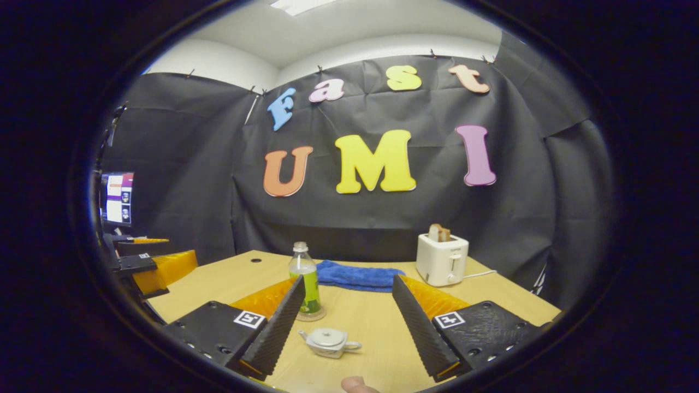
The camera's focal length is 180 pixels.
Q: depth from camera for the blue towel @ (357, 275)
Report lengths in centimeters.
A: 53.3
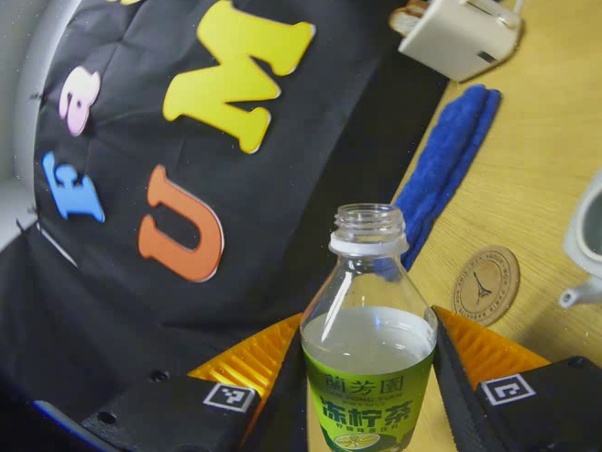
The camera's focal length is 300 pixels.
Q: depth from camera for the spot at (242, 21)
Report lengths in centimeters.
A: 49.8
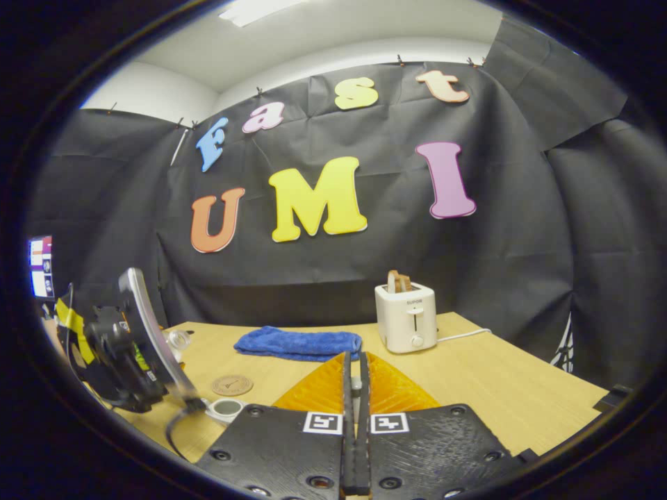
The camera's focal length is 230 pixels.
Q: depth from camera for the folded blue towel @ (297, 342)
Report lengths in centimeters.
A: 53.9
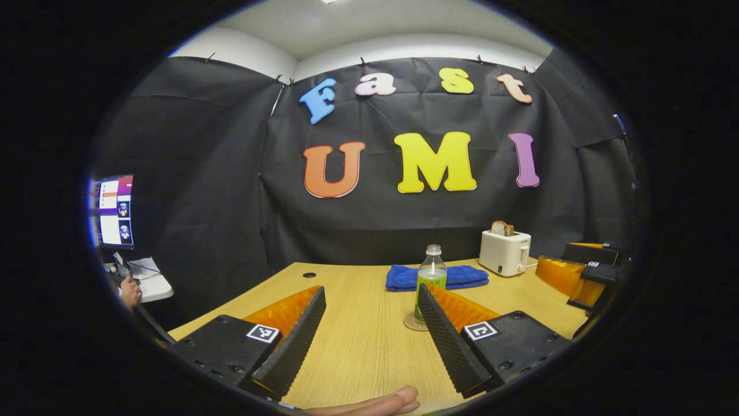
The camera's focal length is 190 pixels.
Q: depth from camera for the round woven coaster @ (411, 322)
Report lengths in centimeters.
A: 30.5
